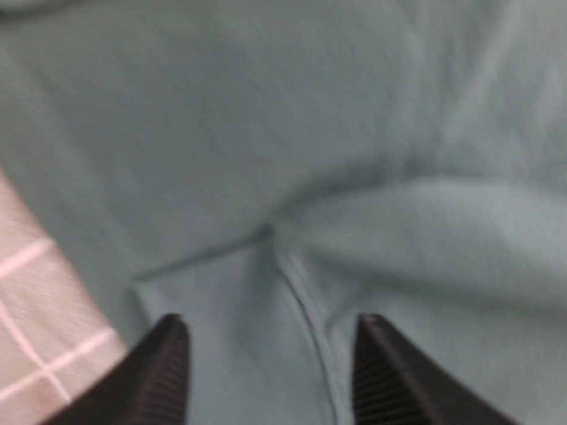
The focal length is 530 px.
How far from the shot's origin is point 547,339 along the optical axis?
0.594 ft

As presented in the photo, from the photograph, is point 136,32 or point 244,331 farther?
point 244,331

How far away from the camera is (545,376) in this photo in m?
0.184

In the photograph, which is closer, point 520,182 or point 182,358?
point 182,358

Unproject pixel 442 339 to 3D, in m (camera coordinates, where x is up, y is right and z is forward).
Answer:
(-0.044, 0.054, 0.185)

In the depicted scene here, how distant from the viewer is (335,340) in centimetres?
18.9

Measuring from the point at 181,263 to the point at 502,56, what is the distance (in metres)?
0.122

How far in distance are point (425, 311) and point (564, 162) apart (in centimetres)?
6.4

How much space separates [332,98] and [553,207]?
3.01 inches

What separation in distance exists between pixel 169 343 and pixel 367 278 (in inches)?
3.88

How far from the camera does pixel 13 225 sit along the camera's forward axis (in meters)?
0.189

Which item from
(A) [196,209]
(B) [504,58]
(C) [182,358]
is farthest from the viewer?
(A) [196,209]

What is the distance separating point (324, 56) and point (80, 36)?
79 mm

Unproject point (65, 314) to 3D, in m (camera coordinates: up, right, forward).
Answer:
(-0.038, -0.081, 0.196)

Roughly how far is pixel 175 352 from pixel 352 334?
101mm

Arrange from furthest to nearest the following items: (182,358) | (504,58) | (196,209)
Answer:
(196,209) > (504,58) > (182,358)

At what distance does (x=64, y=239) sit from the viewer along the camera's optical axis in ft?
0.620

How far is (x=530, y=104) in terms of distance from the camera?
0.163 m

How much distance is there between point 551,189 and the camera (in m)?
0.169

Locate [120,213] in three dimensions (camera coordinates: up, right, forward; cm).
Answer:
(-0.1, -5.7, 18.5)

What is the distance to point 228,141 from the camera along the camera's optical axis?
0.576 ft

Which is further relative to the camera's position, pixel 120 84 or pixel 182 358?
pixel 120 84

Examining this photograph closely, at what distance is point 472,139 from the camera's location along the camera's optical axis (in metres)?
0.167
